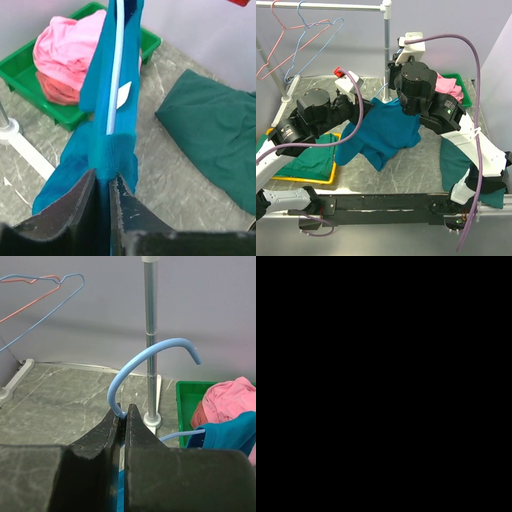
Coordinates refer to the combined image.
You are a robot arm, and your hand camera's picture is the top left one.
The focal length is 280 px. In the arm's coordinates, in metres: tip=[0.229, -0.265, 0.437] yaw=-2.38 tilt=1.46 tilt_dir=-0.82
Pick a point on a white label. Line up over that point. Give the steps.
White label: at (123, 94)
Spot straight below the gripper: (104, 176)
Error right in the image ≈ 0.009 m
Error up in the image ≈ 0.045 m
Image right, in the arm's axes = (cos(yaw), sin(yaw)) = (cos(-2.38), sin(-2.38)) = (-0.724, -0.690)
Image up, in the arm's axes = (-sin(yaw), cos(yaw)) = (0.690, -0.724)
Move = error right * image right + error up * image up = 0.009 * (-0.724, -0.690) + 0.045 * (0.690, -0.724) = (0.025, -0.039) m
Goal = tip + move = (0.229, -0.265) + (0.025, -0.039) = (0.254, -0.304) m
Length of the move = sqrt(0.025^2 + (-0.039)^2) = 0.046 m
Lined up to begin with (within 0.02 m)? 0.046 >= 0.02, so no
